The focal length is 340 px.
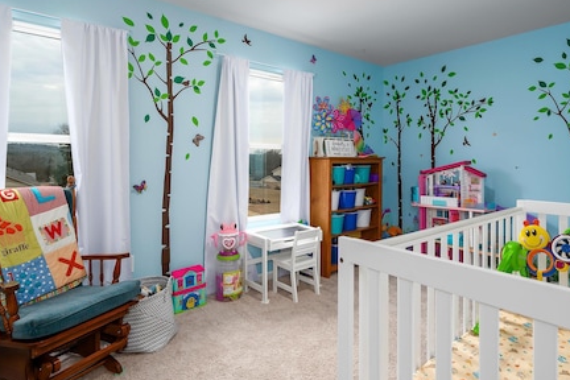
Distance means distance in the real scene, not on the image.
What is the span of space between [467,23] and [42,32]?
3.23 metres

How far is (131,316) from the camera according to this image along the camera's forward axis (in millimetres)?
2264

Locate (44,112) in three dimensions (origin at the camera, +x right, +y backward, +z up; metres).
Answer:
(-1.60, -2.48, 0.54)

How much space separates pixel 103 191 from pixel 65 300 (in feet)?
2.53

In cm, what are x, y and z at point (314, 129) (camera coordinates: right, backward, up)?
(34, -366, 67)

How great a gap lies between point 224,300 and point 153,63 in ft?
6.44

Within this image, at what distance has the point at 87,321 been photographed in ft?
6.19

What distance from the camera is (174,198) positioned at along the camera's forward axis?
9.49 feet

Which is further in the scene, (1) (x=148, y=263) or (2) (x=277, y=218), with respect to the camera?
(2) (x=277, y=218)

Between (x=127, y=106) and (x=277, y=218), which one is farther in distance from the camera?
(x=277, y=218)

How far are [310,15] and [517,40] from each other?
2.02 m

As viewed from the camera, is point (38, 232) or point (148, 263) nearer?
point (38, 232)

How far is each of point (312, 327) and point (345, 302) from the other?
148 cm

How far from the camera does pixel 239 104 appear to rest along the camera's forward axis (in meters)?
3.02

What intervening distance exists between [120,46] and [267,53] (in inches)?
50.1

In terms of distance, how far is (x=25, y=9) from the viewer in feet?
7.29

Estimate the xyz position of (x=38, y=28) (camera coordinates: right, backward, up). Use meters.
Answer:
(-1.58, -2.35, 1.07)

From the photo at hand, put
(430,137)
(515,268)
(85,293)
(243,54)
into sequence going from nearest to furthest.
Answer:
1. (515,268)
2. (85,293)
3. (243,54)
4. (430,137)

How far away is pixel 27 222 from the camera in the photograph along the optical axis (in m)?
2.05

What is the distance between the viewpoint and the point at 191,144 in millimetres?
2921

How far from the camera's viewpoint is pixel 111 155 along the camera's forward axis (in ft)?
8.18

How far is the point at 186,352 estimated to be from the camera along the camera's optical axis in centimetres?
224

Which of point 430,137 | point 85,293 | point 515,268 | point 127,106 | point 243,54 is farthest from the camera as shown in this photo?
point 430,137
